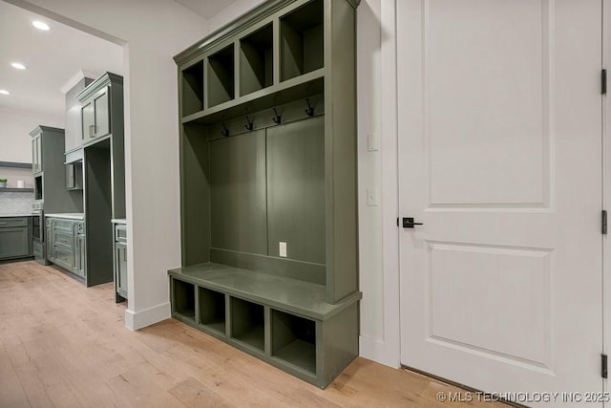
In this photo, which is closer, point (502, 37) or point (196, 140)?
point (502, 37)

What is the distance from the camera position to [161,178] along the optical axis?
2.71 metres

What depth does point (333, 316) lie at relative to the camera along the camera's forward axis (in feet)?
5.72

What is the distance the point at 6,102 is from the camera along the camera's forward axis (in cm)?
569

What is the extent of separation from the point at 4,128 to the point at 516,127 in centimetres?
846

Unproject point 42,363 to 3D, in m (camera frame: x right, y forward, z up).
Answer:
(-1.77, 1.98, -1.07)

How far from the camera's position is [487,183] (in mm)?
1574

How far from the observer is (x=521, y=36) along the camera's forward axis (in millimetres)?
1477

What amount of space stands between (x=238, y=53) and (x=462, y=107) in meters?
1.66

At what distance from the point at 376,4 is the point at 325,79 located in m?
0.66

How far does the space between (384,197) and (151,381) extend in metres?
1.81

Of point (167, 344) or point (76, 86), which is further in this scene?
point (76, 86)

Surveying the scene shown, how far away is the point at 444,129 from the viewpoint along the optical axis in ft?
5.57

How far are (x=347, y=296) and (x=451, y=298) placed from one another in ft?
1.98

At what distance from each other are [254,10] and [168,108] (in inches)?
48.2

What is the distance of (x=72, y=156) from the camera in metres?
4.50

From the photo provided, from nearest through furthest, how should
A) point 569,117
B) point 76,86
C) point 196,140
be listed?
point 569,117 < point 196,140 < point 76,86

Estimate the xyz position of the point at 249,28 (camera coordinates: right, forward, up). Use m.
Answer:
(-0.42, 2.20, 1.31)

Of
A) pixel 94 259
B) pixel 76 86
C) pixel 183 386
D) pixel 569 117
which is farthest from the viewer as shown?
pixel 76 86

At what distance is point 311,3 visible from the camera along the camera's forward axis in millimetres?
1880

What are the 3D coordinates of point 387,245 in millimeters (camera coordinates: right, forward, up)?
(520, 1884, -262)

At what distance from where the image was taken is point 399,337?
1.87 meters
